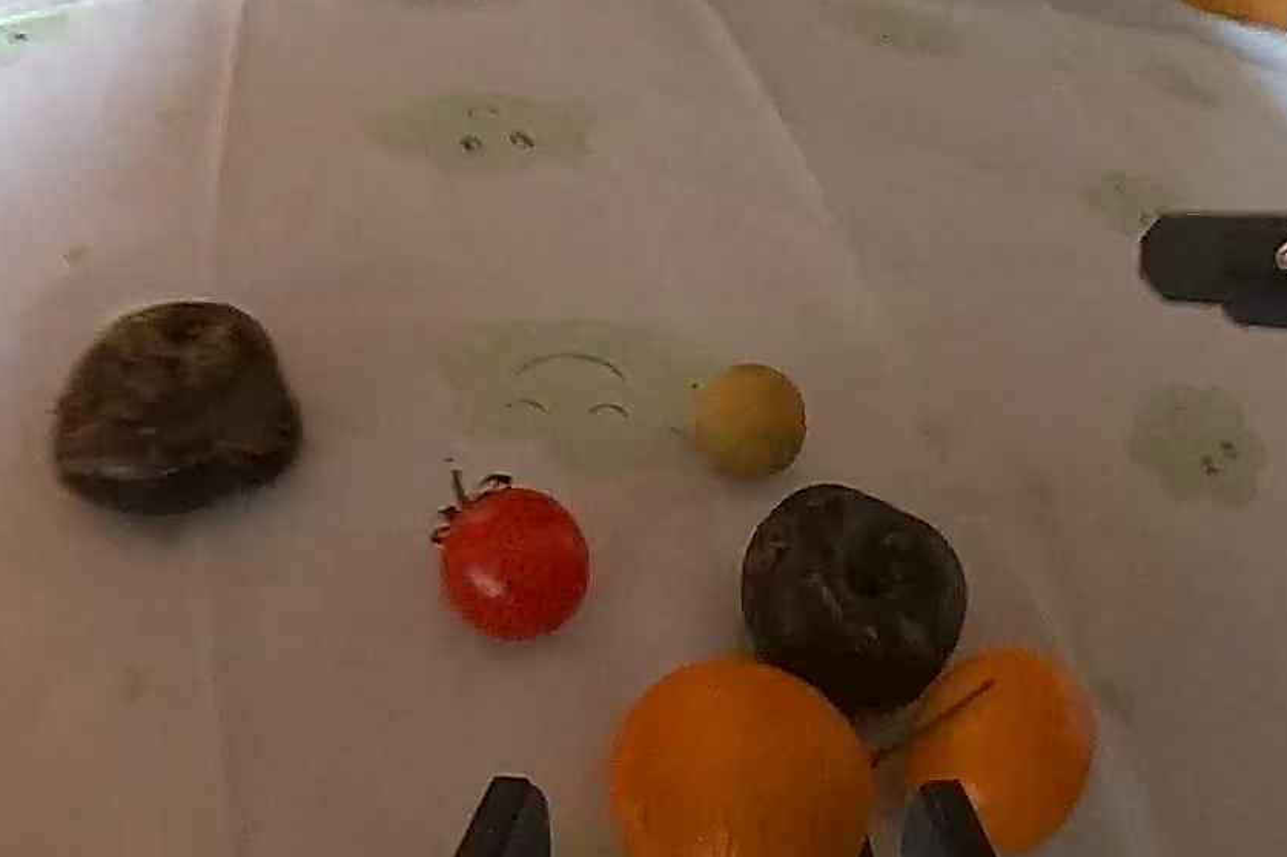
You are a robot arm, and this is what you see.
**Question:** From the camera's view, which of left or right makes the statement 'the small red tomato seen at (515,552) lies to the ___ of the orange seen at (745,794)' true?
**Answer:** left

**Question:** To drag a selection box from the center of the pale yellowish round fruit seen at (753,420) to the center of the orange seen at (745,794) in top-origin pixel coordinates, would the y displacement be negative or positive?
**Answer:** positive

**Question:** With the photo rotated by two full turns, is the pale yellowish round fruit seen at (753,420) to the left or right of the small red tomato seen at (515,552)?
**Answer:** right

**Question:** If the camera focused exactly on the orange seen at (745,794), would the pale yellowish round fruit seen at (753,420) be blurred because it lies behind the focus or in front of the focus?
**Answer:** behind the focus

